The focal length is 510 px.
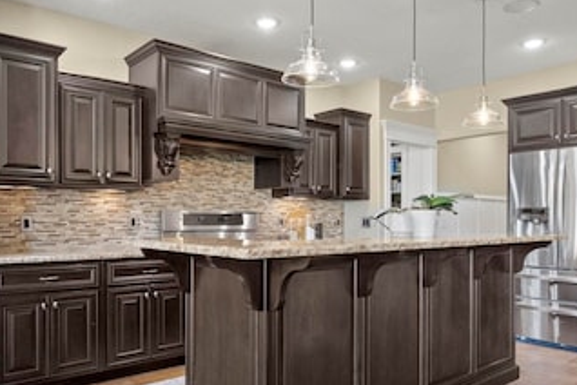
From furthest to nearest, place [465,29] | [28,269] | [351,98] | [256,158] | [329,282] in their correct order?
[351,98]
[256,158]
[465,29]
[28,269]
[329,282]

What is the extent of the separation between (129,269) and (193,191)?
4.41 feet

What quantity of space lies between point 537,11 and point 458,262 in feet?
7.81

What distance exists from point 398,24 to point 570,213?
93.6 inches

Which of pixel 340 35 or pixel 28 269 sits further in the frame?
pixel 340 35

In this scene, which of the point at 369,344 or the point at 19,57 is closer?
the point at 369,344

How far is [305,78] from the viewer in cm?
308

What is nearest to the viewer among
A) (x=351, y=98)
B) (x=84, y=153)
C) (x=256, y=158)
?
(x=84, y=153)

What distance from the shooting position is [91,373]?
3584 millimetres

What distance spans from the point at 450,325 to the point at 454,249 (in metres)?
0.49

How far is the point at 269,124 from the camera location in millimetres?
4962

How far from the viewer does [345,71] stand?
5.99m

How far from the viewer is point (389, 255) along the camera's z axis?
8.94 feet

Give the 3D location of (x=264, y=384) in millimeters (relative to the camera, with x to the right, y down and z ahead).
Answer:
(-108, 852, 2201)

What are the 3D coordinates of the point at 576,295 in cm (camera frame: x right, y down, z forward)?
(267, 96, 468)

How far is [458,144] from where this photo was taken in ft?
21.9

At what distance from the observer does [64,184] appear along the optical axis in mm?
3883

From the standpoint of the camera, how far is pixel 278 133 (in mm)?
5012

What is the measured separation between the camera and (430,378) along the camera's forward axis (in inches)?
119

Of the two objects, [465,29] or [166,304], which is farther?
[465,29]

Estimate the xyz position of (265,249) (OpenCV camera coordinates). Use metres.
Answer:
(-0.09, 0.23, 1.97)

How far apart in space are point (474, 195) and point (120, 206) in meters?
3.93

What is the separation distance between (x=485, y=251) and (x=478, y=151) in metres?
3.37
